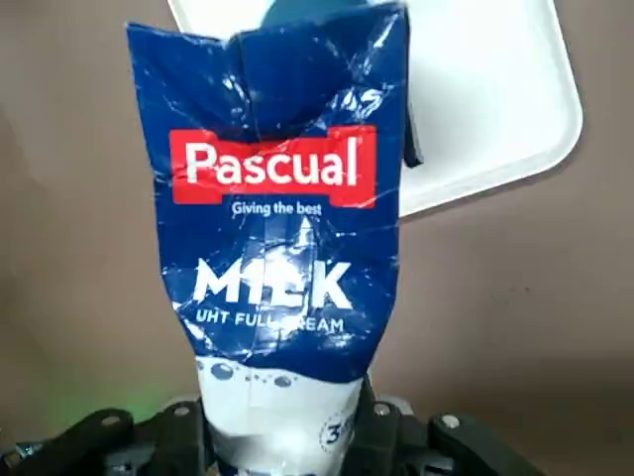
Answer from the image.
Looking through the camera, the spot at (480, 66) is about 277 millimetres away.
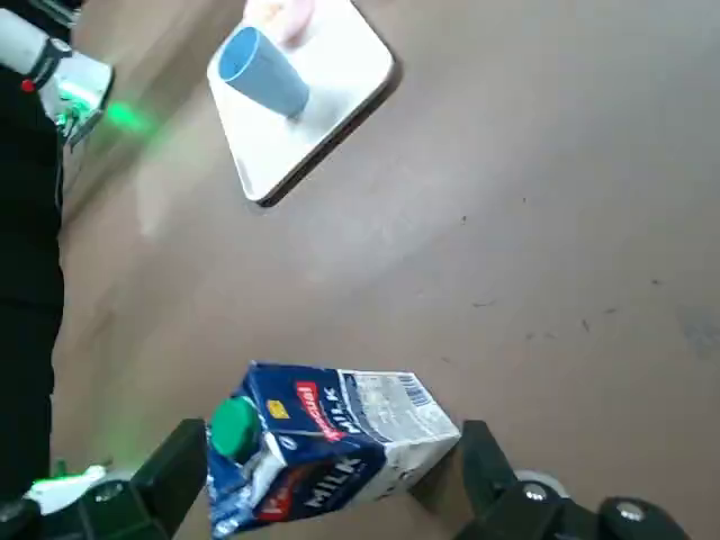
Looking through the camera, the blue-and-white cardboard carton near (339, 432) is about 258 millimetres away.
